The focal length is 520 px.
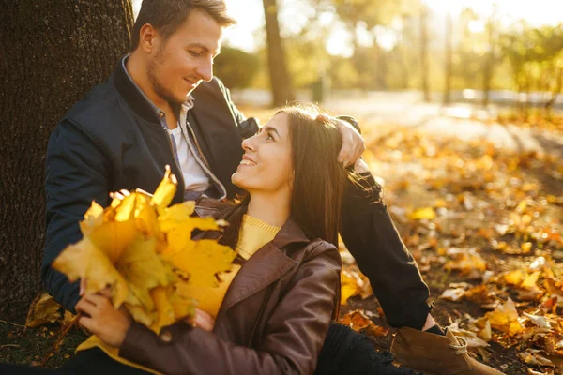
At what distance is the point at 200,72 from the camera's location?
2.67 meters

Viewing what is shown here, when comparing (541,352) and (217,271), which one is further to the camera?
(541,352)

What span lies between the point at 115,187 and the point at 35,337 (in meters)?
0.96

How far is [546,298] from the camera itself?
305 cm

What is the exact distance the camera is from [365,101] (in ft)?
78.3

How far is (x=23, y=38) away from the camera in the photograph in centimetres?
256

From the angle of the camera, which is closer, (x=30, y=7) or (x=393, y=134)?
(x=30, y=7)

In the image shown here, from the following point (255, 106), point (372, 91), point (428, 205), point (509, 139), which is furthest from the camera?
point (372, 91)

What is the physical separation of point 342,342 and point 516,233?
2710mm

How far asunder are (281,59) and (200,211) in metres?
10.6

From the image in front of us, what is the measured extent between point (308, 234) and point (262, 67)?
21741mm

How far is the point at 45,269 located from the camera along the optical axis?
198cm

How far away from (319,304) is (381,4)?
14.3 meters

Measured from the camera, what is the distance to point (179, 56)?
2.64 m

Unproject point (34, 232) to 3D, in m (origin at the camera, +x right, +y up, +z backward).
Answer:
(-1.31, -0.24, -2.74)

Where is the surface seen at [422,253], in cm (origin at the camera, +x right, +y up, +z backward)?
(109, -51, -397)

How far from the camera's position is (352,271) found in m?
3.68

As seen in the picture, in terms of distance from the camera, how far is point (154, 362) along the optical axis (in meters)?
1.59

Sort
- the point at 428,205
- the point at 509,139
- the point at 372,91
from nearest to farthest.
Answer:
the point at 428,205
the point at 509,139
the point at 372,91

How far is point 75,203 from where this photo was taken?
2.10m

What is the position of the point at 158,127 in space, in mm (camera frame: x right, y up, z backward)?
(-609, 299, -2551)

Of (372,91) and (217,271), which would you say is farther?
(372,91)

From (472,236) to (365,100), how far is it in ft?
69.4
